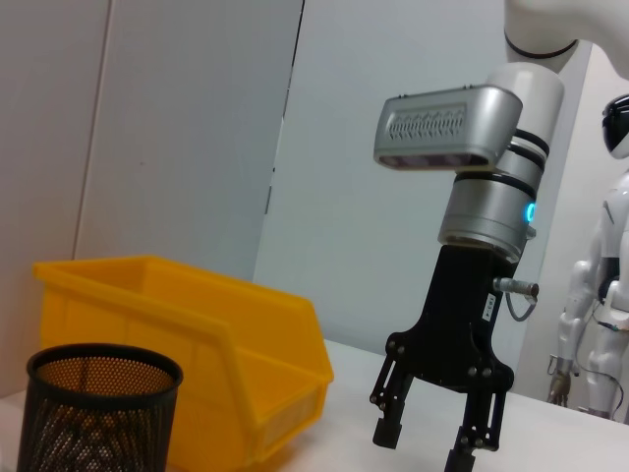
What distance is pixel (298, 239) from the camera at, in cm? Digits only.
89.6

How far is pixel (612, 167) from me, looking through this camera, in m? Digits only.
2.211

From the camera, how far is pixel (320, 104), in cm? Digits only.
87.4

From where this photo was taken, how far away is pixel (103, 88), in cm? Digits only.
53.6

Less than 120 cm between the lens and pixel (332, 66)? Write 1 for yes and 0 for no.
1

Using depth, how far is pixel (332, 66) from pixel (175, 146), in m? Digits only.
0.315

